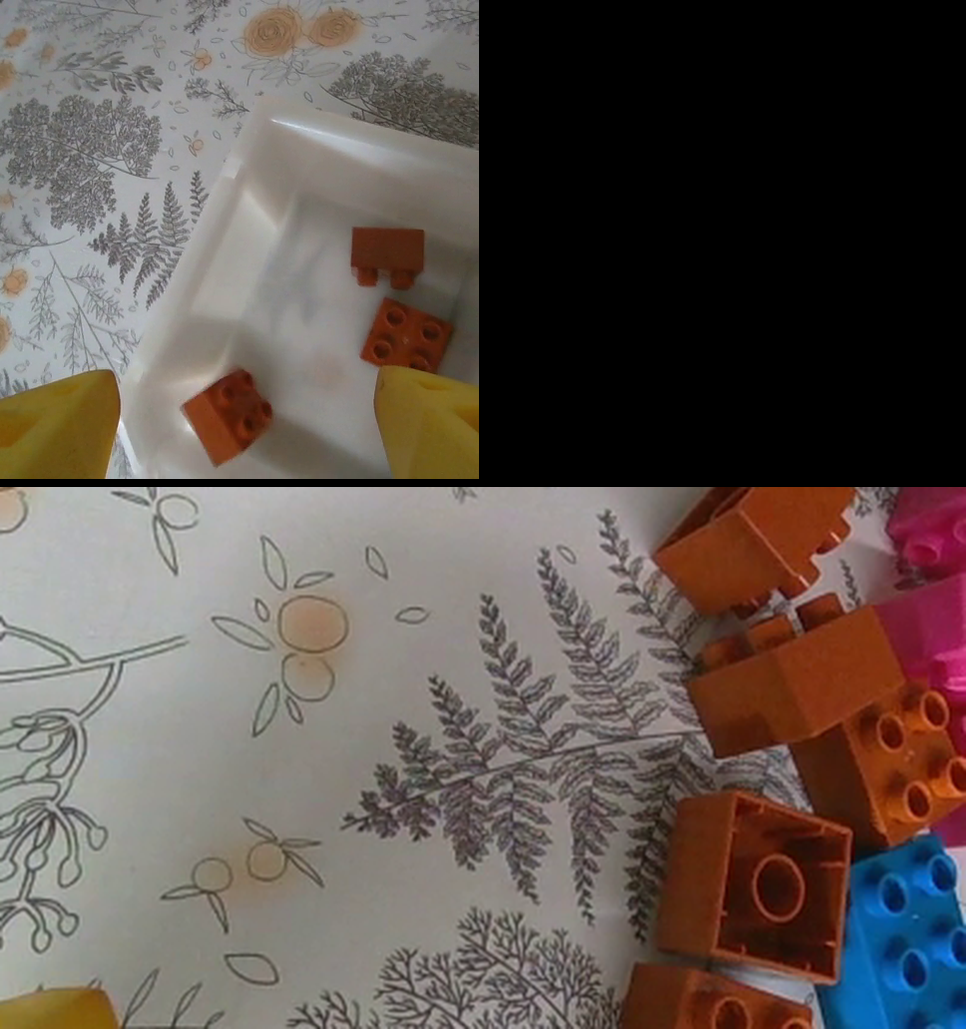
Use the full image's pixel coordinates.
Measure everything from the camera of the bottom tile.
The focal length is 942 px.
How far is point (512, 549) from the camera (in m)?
0.197
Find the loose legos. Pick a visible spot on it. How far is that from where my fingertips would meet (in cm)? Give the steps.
Where the fingertips would meet: pixel (587, 1028), depth: about 9.4 cm
Loose legos: pixel (779, 683), depth: about 18.7 cm
Forward = object depth - fingertip depth = 18.7 - 9.4 = 9.3 cm
Right of the fingertips: about 4.0 cm
Down from the fingertips: about -3.4 cm
Total distance = sqrt(forward^2 + right^2 + down^2) = sqrt(9.3^2 + 4.0^2 + (-3.4)^2) = 10.7 cm
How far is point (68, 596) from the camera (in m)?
0.154
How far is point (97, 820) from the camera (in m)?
0.149
